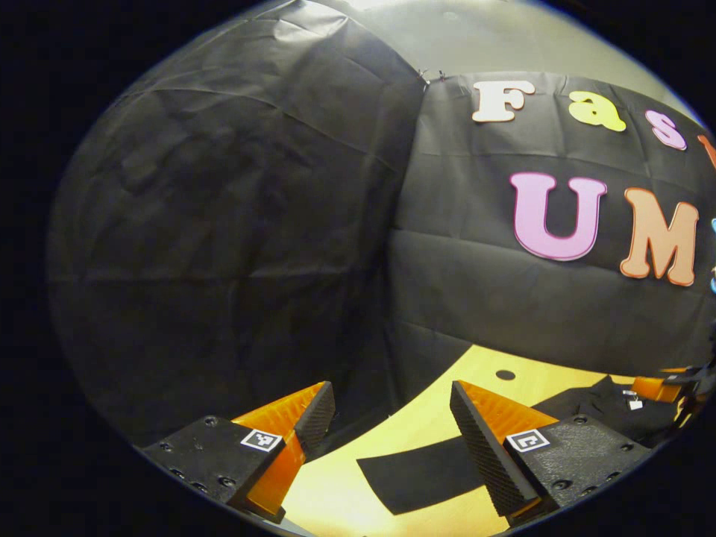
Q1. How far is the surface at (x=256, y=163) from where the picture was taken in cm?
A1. 38.5 cm

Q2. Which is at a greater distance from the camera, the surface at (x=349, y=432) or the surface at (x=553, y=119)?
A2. The surface at (x=349, y=432)

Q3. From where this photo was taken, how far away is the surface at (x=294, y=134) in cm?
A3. 42.6 cm

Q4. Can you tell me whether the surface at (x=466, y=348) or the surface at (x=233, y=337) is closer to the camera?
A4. The surface at (x=233, y=337)

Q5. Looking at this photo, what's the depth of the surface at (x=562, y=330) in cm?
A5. 48.9 cm

